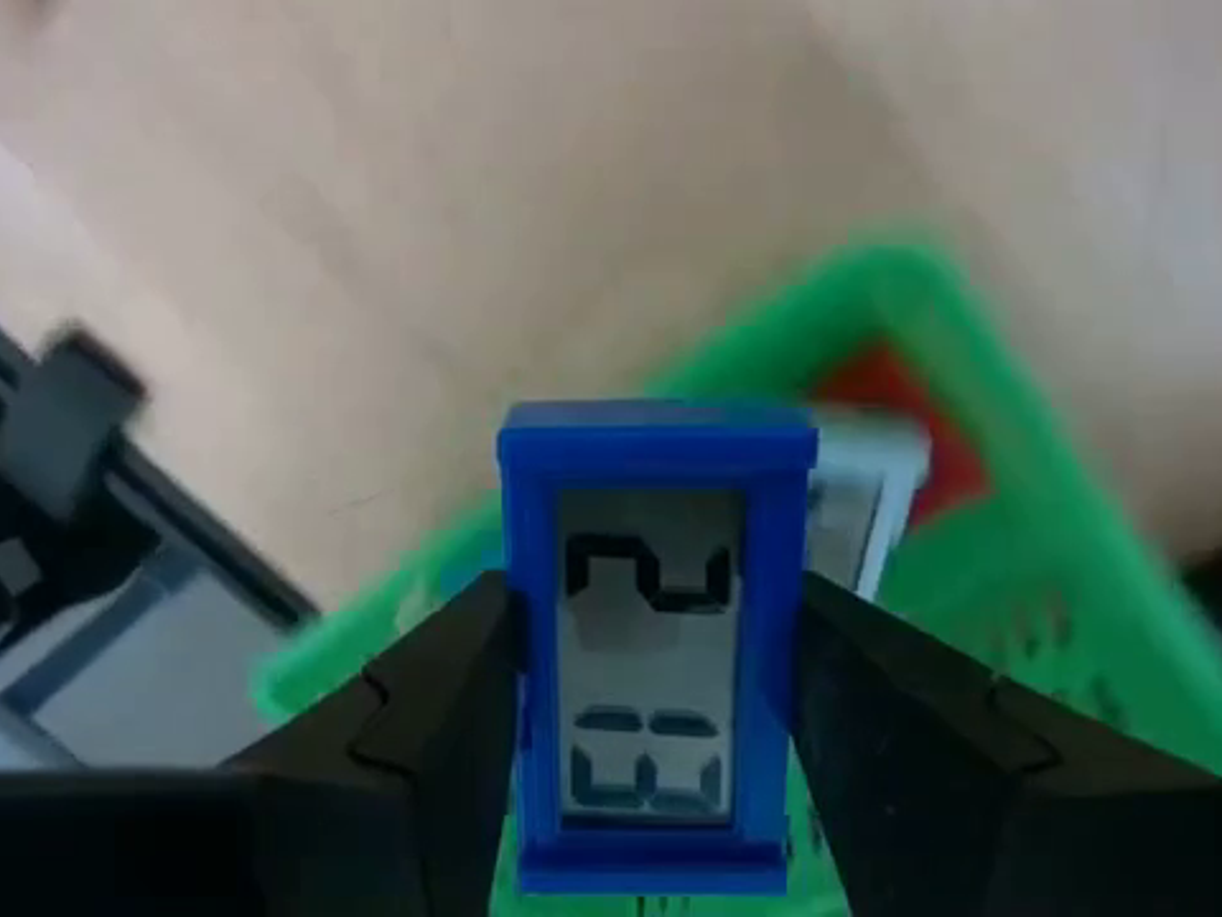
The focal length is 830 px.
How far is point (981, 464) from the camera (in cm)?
16.9
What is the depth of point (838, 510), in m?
0.136
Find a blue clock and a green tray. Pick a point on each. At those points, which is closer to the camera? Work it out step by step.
Blue clock: pixel (650, 485), depth ≈ 9.2 cm
Green tray: pixel (1024, 574), depth ≈ 17.9 cm
Comparison: 9.2 < 17.9
Closer: blue clock
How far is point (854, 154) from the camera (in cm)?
15.0
